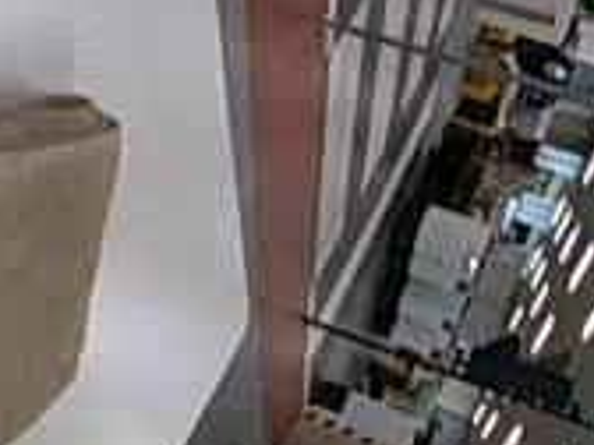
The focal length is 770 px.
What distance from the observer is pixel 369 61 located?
485.7cm

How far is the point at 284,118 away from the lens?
3654mm

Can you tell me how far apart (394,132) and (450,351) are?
3.285 m

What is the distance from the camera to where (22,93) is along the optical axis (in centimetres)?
36.9

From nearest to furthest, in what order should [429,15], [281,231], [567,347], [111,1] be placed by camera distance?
1. [111,1]
2. [281,231]
3. [429,15]
4. [567,347]

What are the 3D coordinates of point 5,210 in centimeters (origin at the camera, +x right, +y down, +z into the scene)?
(-12.7, -0.5, 32.3)

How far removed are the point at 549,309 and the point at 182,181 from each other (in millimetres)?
8764

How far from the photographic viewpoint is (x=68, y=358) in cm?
42.8

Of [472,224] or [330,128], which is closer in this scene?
[330,128]

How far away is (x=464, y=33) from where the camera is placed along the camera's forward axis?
776.2 cm

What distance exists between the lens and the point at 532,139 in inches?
382.19

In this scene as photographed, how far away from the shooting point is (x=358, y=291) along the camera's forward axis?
764.7cm

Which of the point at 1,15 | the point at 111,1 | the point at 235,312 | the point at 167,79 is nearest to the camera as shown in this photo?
the point at 1,15

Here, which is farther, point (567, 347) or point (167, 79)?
point (567, 347)

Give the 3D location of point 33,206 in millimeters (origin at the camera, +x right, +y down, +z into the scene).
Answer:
(-120, -7, 340)

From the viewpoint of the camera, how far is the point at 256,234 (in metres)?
3.917

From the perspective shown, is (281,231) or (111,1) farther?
(281,231)

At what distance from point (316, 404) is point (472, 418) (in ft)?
9.418

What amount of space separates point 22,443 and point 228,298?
0.357 meters

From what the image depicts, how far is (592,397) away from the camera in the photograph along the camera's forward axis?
6953 mm

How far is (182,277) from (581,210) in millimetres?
8734

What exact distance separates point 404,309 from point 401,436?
199.2cm

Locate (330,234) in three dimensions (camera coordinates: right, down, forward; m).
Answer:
(0.232, 0.089, 5.653)
